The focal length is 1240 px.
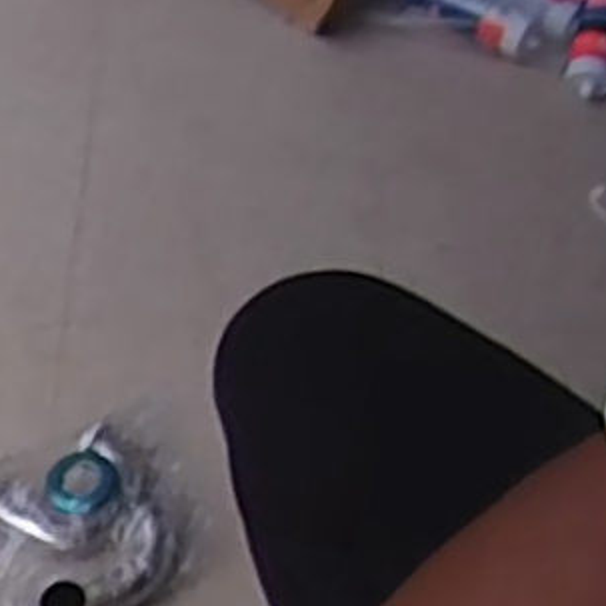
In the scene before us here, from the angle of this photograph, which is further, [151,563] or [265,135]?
[265,135]

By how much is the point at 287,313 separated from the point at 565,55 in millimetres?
911

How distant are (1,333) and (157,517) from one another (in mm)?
277

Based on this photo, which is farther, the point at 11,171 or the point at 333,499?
the point at 11,171

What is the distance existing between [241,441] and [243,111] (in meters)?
0.760

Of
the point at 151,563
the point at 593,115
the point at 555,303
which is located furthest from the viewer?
the point at 593,115

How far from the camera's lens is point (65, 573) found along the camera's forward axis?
101.2cm

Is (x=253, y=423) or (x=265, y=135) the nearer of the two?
(x=253, y=423)

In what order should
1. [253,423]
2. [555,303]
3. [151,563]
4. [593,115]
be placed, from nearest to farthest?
[253,423] < [151,563] < [555,303] < [593,115]

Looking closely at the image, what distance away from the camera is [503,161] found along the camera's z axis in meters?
1.394

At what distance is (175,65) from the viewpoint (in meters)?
1.402

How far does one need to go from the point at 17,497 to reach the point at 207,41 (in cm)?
62.5

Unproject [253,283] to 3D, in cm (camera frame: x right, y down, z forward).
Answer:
(-5.1, -2.0, 126.1)

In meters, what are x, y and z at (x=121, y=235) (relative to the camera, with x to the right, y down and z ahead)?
(-0.181, -0.068, 1.233)

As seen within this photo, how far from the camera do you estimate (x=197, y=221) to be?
1.284m

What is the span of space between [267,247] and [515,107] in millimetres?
371

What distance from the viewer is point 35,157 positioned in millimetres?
1314

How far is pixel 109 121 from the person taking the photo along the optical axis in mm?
1308

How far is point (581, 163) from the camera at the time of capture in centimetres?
138.3

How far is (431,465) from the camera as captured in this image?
68.9 cm

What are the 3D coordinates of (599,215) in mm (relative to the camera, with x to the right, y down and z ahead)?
(315, -94, 1331)

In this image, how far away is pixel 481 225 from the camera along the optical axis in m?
1.327

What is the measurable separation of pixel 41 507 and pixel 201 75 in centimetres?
57.3
